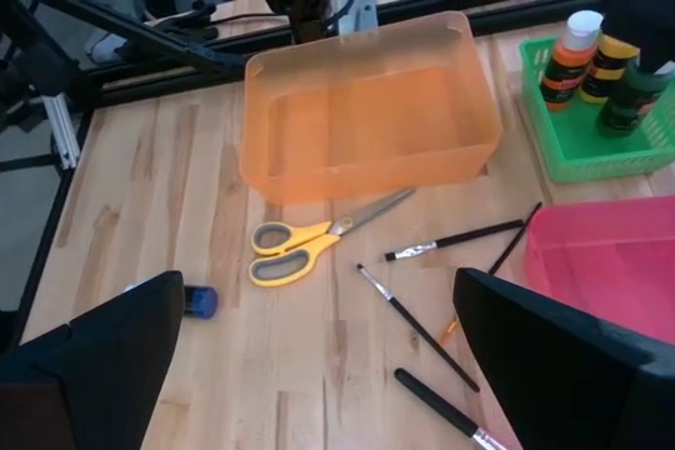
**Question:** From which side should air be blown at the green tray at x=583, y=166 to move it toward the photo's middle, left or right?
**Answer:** Right

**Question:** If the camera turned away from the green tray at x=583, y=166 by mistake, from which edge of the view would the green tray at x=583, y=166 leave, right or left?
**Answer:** Right

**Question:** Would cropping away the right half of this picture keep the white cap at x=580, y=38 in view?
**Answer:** No

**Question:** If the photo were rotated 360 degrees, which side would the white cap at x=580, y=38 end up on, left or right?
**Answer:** Right

